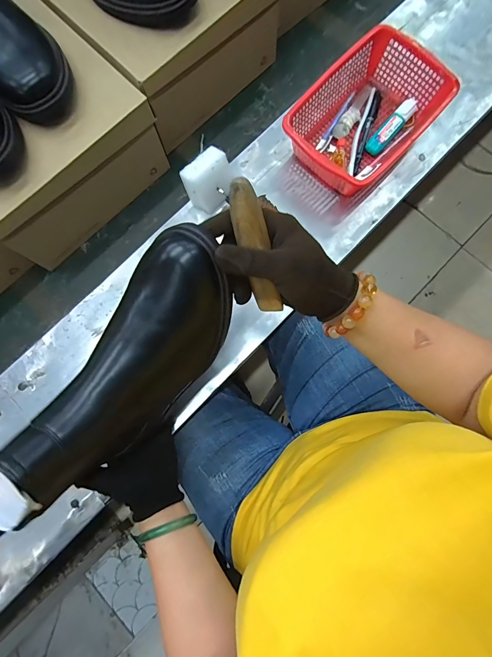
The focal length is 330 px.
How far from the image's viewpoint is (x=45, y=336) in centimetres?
47.4

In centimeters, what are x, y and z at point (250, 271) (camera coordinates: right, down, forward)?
(0.3, -4.4, 25.2)

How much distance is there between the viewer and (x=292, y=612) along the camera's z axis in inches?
8.04

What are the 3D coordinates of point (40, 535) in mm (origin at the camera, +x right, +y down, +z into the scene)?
(-276, 278, 441)

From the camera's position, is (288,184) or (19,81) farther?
(288,184)

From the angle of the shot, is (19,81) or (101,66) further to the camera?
(101,66)

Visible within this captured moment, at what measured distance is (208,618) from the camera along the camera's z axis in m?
0.325

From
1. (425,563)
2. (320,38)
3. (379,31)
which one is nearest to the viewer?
(425,563)

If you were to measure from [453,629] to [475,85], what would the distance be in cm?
71.1

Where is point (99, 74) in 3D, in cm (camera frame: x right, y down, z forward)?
(-18.4, -32.0, 41.3)

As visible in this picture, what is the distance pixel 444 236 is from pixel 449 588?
1406 mm

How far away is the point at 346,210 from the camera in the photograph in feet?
1.604

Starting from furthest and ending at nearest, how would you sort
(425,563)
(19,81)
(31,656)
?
(31,656) > (19,81) > (425,563)

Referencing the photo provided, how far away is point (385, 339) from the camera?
30.0cm

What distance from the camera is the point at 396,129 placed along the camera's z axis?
48.9 cm

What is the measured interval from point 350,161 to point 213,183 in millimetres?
211

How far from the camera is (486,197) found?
4.309 ft

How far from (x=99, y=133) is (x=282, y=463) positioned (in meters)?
0.469

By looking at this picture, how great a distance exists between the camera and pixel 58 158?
1.314 ft

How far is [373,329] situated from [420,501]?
0.465ft

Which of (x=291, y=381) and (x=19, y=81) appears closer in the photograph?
(x=19, y=81)

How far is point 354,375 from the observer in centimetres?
46.5

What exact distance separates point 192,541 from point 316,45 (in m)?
0.770
